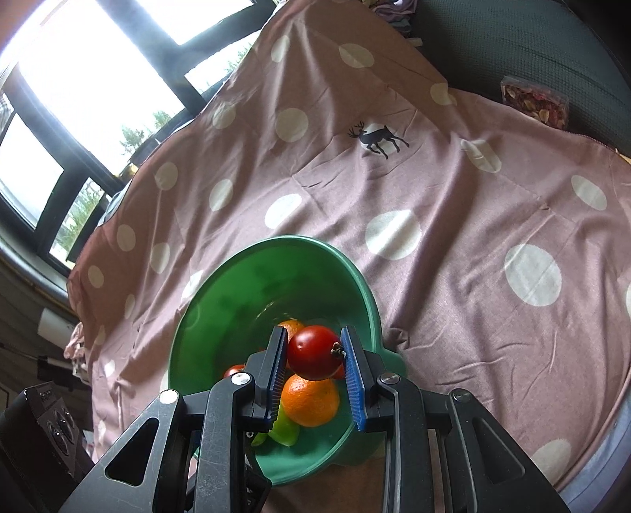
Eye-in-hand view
1. Okay, point x=348, y=213 versus point x=493, y=369: which one's closer to the camera?
Point x=493, y=369, by the look of it.
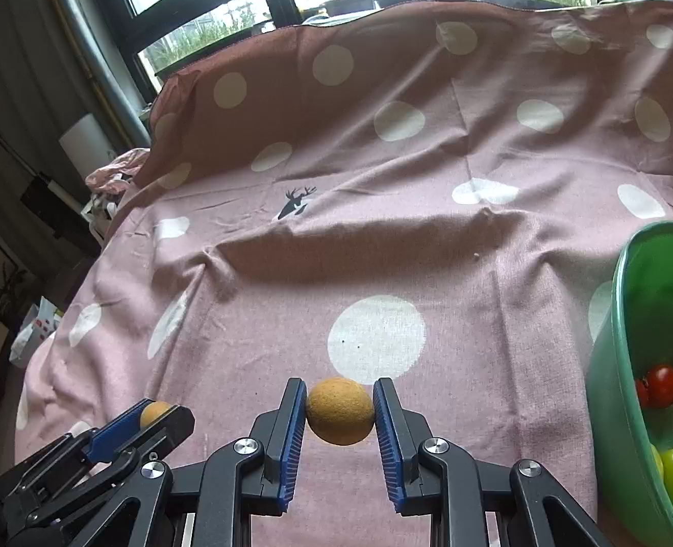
2. Okay, point x=85, y=236 versus point x=182, y=286: which one's closer to the camera?
Point x=182, y=286, by the look of it.
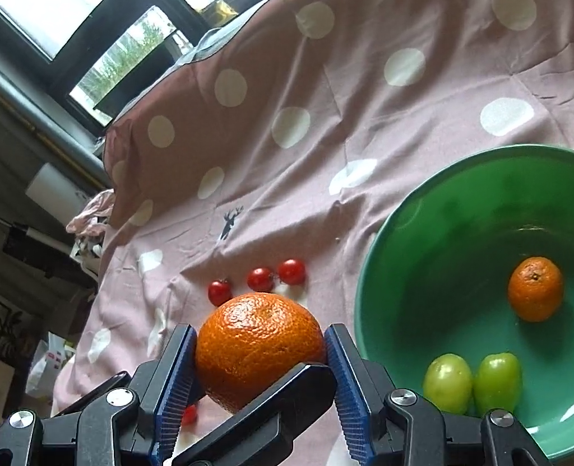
3. Okay, point x=52, y=316 versus point x=531, y=133: which one's closer to the camera?
Point x=531, y=133, by the look of it.
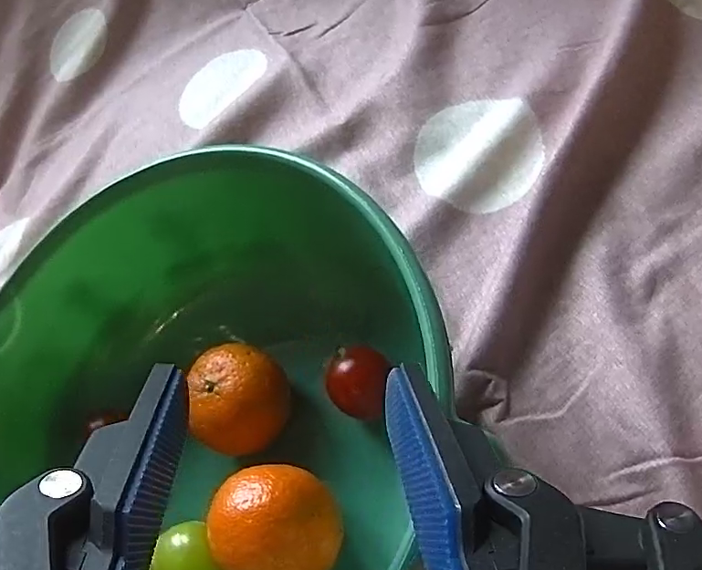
4. Okay, point x=275, y=253 versus point x=359, y=10: which one's closer to the camera?
Point x=275, y=253, by the look of it.
